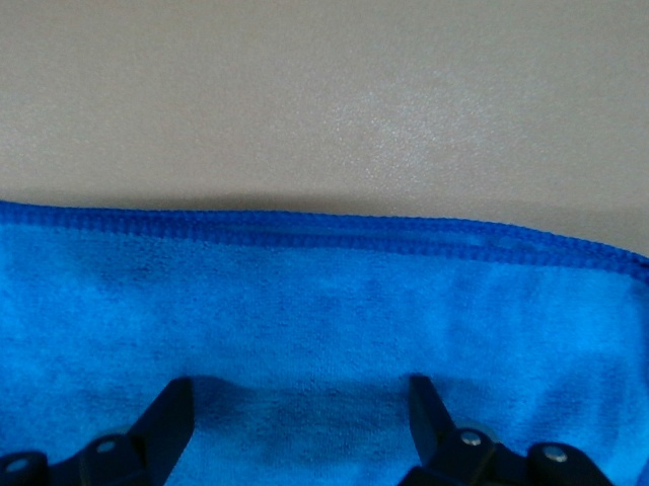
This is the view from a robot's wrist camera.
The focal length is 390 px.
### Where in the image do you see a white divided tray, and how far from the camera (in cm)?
White divided tray not visible.

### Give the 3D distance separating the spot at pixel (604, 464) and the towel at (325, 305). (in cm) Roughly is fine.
About 13 cm.

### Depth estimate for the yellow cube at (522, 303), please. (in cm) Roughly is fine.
Not visible.

